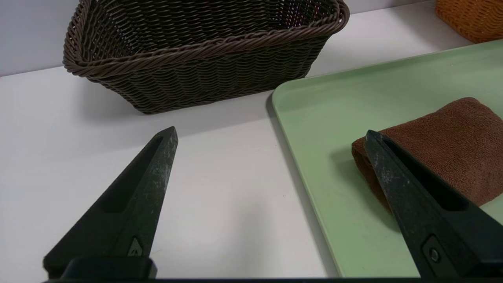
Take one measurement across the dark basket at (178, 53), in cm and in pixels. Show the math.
True size ≈ 26.8 cm
Edge pixels: (63, 56), (316, 56)
Size in the image = 316 − 63 = 253 px
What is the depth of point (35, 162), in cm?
29.9
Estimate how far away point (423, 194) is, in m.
0.08
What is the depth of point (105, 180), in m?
0.28
